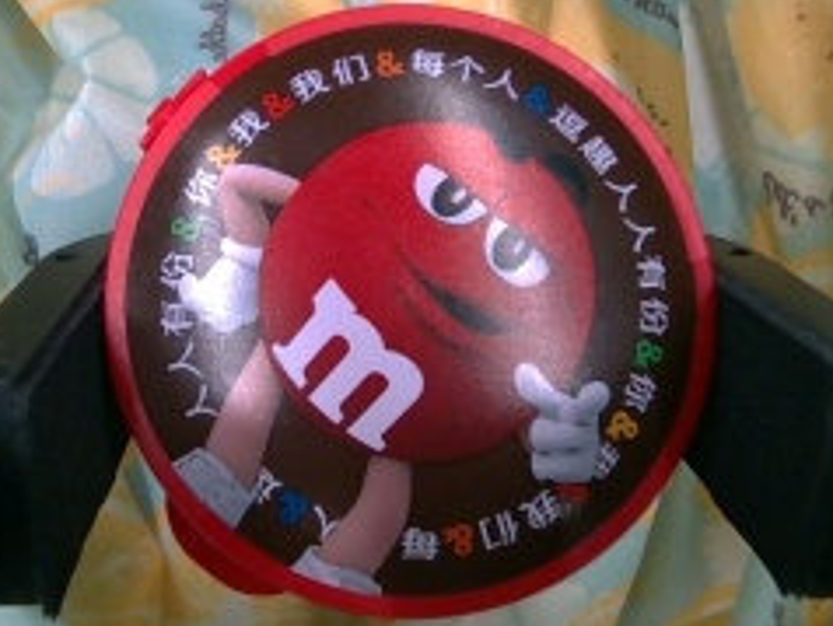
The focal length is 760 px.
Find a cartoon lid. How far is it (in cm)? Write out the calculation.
Pixel: (411, 302)
Edges: (106, 311), (712, 311)
Apparent size = 712 - 106 = 606 px
True size ≈ 6.4 cm
Distance = focal length * true size / apparent size = 760 * 6.4 / 606 = 8.0 cm
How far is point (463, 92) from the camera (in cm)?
8.0
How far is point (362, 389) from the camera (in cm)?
7.9
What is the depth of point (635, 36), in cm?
14.5
